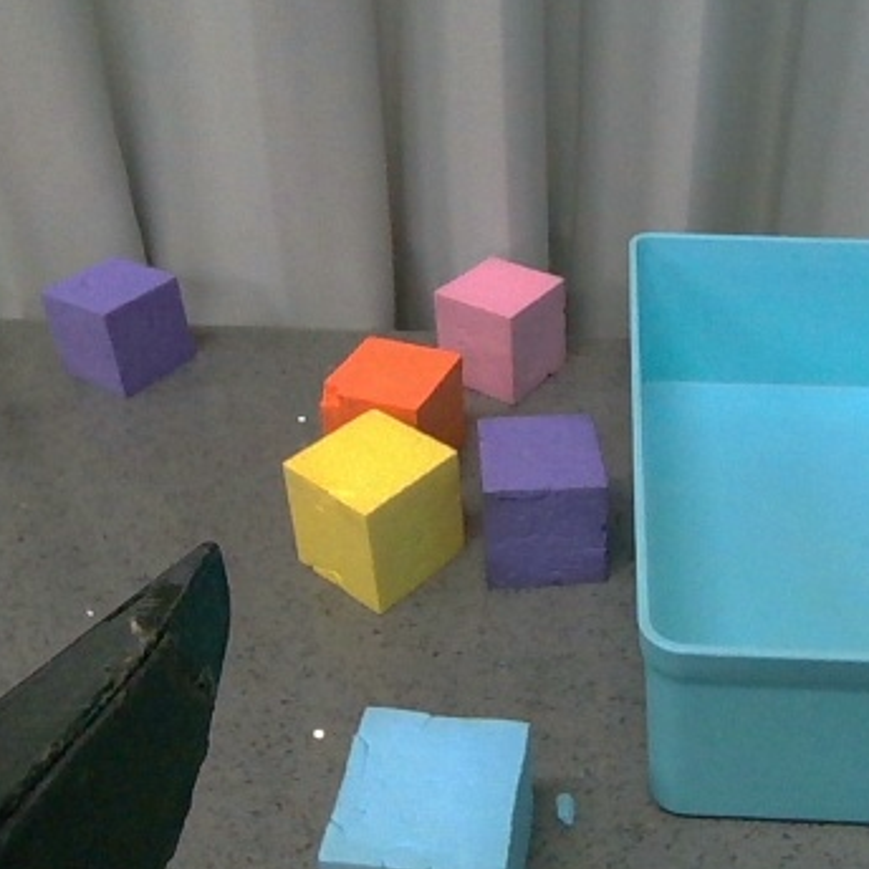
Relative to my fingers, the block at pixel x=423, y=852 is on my left.
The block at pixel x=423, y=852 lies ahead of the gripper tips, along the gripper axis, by 114 millimeters.
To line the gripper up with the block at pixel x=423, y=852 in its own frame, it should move 44 millimeters left and 222 millimeters down.
